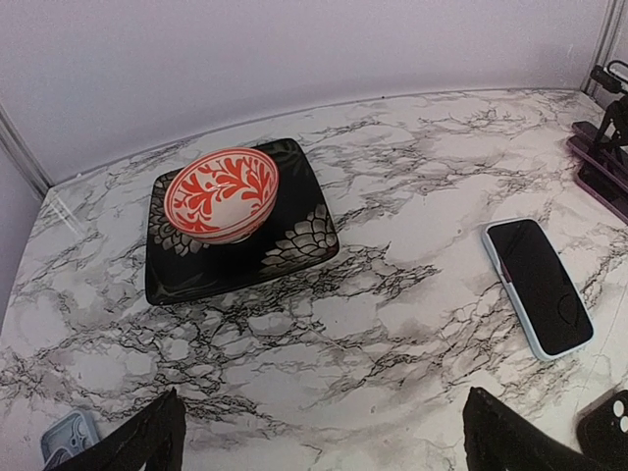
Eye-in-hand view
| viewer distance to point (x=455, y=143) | 418 mm |
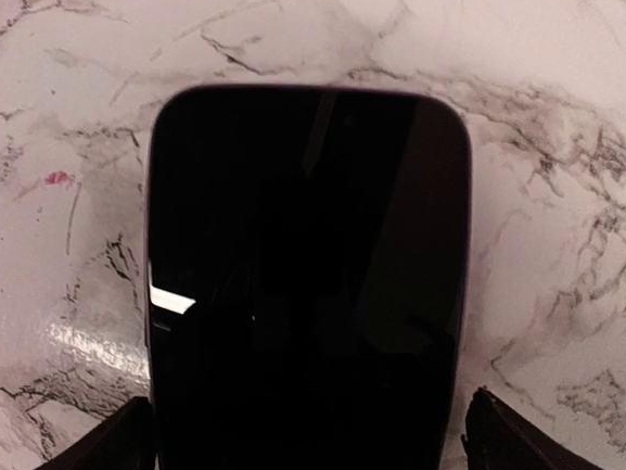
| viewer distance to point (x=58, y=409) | 93 mm |
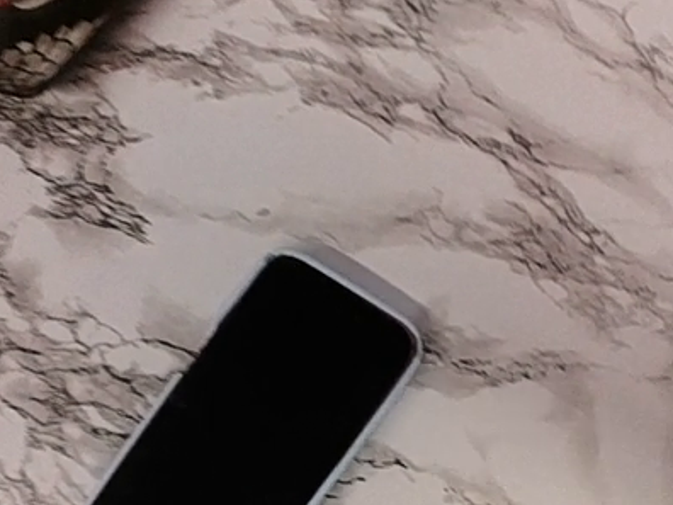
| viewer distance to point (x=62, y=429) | 233 mm |
